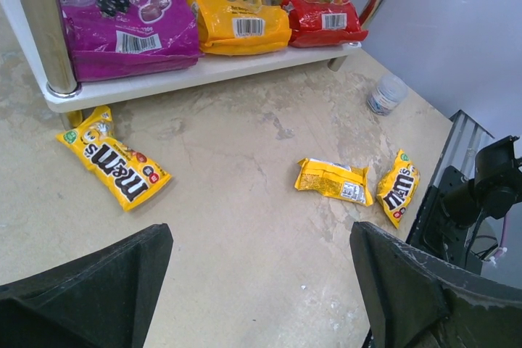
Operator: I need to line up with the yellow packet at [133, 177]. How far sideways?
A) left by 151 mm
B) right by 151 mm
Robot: A)
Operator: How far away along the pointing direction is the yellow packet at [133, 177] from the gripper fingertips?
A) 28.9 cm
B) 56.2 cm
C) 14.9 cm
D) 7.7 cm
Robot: C)
